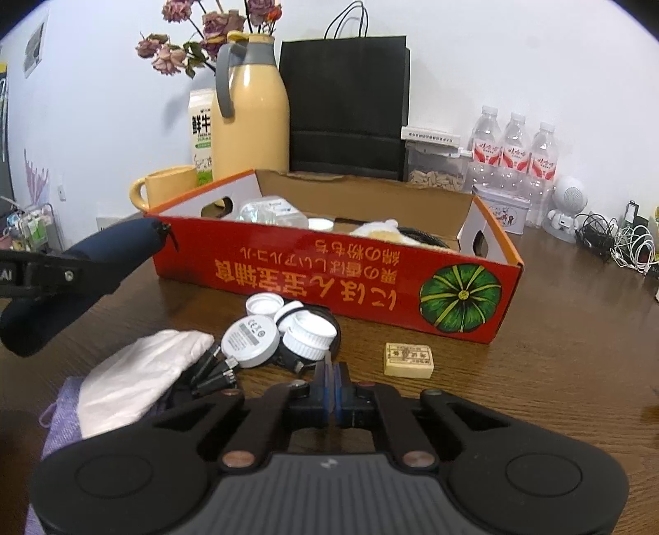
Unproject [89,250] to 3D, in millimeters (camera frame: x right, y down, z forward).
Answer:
(-139, -27, 135)

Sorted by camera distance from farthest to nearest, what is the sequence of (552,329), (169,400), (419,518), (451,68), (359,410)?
(451,68), (552,329), (169,400), (359,410), (419,518)

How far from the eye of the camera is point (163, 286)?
0.892 ft

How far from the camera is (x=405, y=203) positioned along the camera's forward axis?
392 millimetres

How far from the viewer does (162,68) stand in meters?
0.402

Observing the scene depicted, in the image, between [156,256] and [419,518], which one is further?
[156,256]

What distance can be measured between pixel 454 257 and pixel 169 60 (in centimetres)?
61.7

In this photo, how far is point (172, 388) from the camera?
0.152 m

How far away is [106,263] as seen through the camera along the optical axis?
0.137m

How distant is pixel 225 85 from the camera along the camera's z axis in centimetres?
34.7

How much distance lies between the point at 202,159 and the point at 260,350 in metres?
0.530

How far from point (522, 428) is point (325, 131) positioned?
57.2 cm

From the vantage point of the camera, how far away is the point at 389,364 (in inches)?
7.25

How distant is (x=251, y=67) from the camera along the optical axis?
1.225 feet

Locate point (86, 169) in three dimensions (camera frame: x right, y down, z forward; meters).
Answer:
(-1.037, -0.540, 0.906)

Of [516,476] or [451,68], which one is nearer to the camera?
[516,476]

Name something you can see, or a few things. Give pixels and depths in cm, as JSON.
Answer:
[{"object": "black bag", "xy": [346, 103], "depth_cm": 47.5}, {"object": "red box", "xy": [330, 268], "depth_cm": 21.9}]

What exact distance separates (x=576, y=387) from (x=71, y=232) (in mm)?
1877
